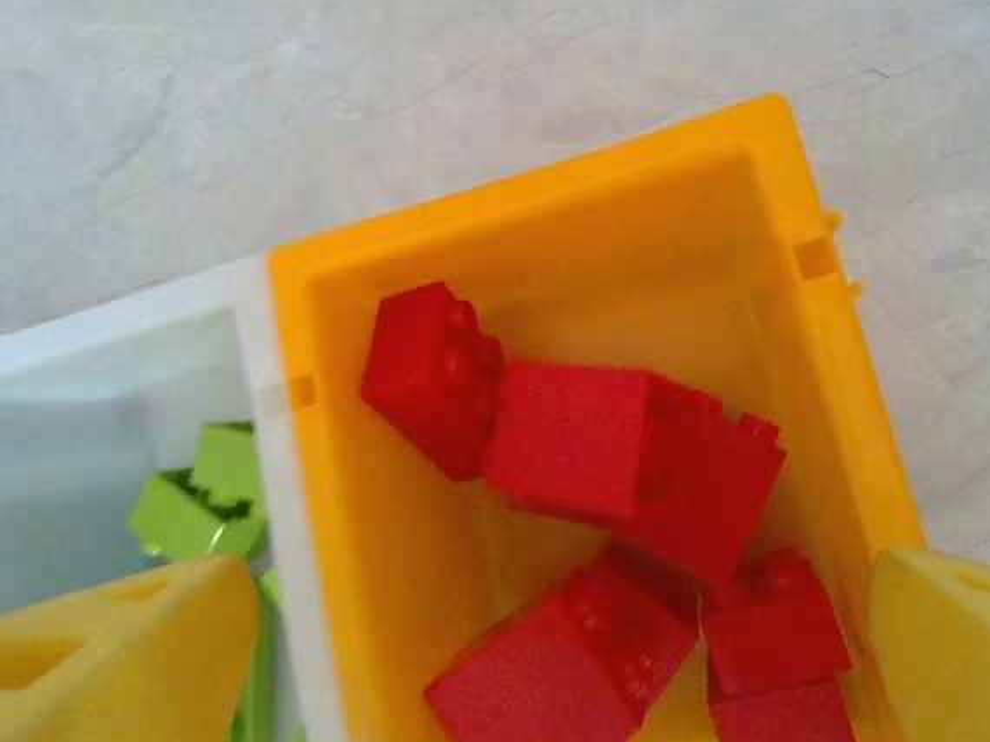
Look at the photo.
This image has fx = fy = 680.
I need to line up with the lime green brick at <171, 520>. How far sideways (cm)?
left: 11.9
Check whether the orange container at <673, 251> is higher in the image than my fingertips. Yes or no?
Yes
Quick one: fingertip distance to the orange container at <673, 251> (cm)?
12.5
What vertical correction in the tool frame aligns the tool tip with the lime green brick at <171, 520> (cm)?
down: 7.3
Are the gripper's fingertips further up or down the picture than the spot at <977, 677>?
Up
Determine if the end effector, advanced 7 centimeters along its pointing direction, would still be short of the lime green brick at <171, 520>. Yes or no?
Yes
